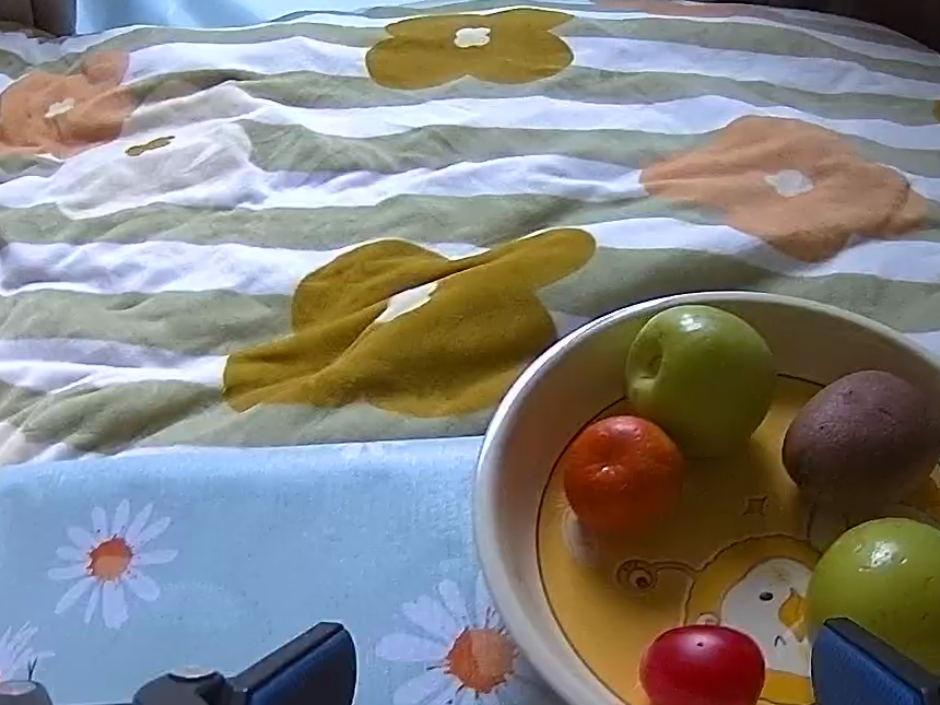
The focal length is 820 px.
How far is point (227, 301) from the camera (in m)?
0.643
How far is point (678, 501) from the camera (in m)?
0.282
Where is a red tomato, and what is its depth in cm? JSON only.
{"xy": [701, 673], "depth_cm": 21.7}
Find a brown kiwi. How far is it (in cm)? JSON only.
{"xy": [864, 439], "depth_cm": 26.3}
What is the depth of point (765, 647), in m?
0.247
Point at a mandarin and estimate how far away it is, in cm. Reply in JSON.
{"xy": [623, 471], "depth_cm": 25.6}
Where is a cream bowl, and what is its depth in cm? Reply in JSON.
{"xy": [492, 505], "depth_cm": 24.5}
